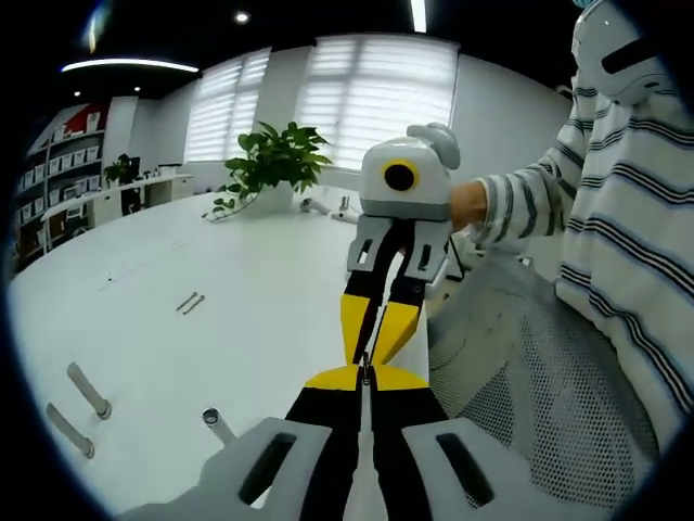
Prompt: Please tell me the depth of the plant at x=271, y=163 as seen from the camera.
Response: 71.5 cm

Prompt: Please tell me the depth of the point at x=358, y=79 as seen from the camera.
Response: 196.5 cm

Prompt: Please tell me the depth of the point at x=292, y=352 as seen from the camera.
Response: 25.2 cm

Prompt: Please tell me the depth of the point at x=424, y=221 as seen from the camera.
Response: 18.8 cm

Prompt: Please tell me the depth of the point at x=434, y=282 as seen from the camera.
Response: 15.4 cm

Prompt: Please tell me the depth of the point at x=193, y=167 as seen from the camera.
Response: 284.8 cm

